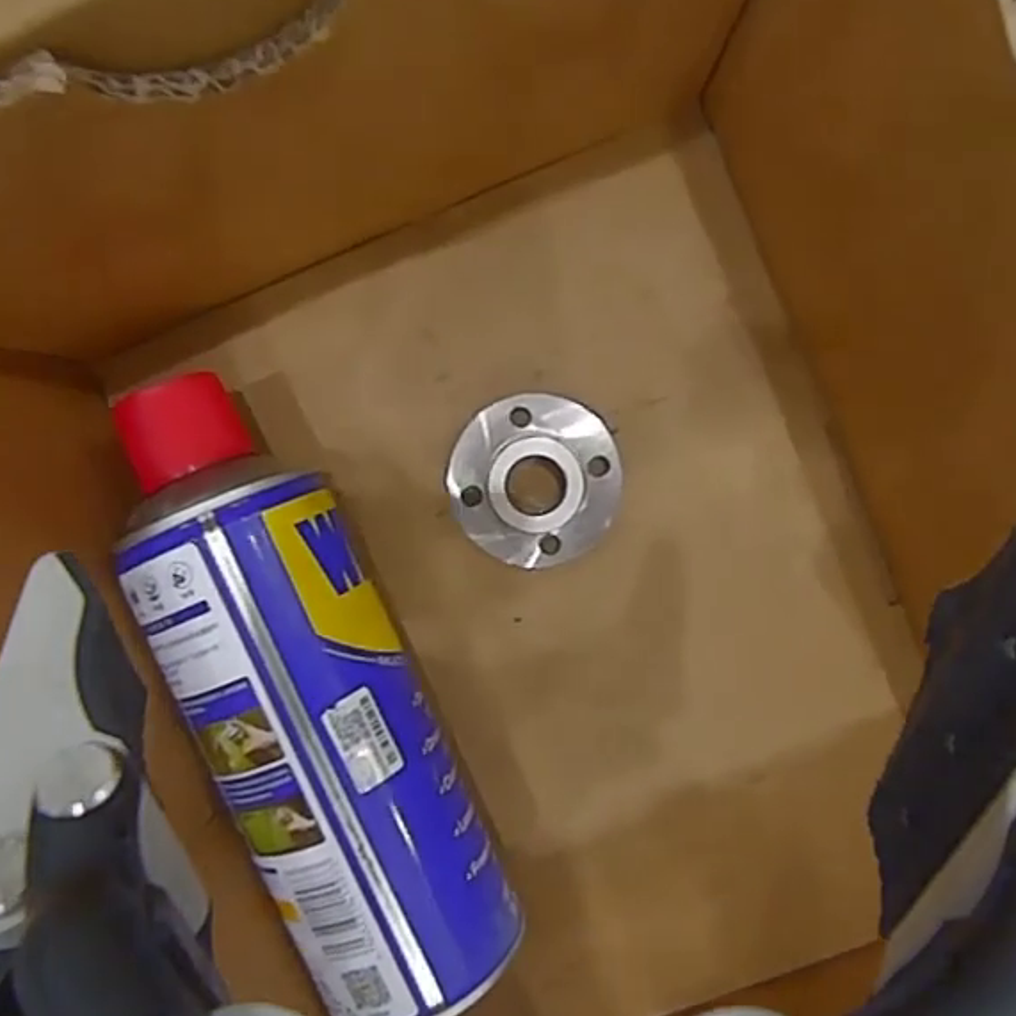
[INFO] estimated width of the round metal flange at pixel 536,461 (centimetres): 5.5
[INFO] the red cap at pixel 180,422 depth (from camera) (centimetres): 23.3
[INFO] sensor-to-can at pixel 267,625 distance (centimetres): 22.2
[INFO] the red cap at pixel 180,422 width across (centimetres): 3.1
